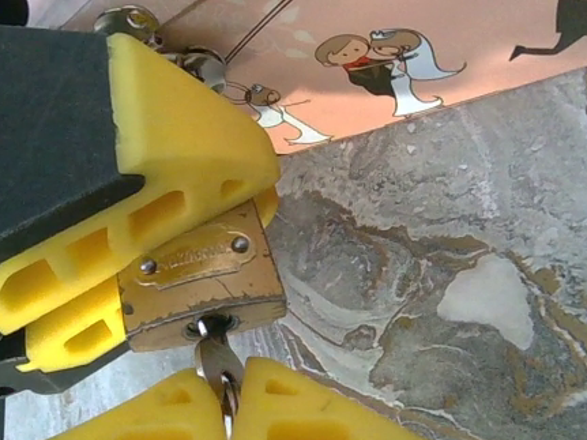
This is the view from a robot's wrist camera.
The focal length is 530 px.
Operator: Which way should the gripper drift, right or left, to steer clear of the padlock located at [200, 275]?
Robot: Right.
Operator: Which side border of the image, right or left, has less space between it and the padlock located at [200, 275]?
Robot: Left.
